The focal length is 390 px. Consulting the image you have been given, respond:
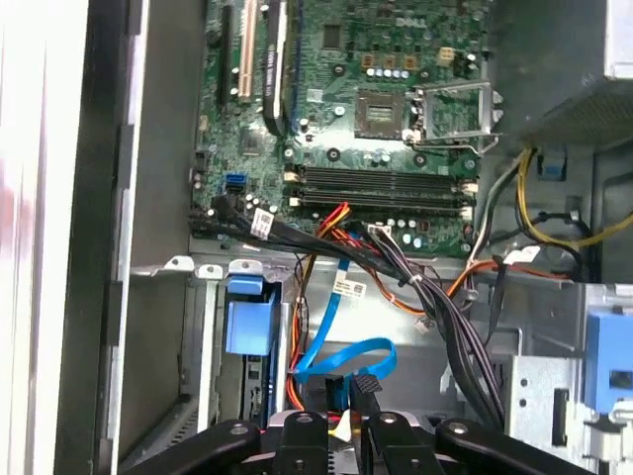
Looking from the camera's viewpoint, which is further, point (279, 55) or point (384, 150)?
point (384, 150)

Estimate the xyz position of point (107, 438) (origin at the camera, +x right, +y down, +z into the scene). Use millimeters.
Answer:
(-101, 96, 189)

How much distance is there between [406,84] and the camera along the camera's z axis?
343 mm

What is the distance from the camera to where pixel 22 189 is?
1.196ft

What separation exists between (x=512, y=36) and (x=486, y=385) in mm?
265

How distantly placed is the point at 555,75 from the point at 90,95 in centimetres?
26.7

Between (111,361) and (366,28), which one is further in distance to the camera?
(366,28)

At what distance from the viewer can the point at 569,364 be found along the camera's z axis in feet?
0.63

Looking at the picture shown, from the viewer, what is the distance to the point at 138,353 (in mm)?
248

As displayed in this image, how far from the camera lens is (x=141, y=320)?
0.26 meters

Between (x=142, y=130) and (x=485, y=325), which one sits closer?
(x=142, y=130)

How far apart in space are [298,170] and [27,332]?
294 mm

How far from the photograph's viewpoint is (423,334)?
35.4 cm

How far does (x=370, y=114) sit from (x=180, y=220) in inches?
7.26

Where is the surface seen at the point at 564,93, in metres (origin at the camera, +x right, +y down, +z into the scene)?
(0.151, -0.089, 0.234)

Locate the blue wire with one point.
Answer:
[346,353]

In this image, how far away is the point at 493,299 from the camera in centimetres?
27.5

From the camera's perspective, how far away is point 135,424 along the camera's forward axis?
0.791ft
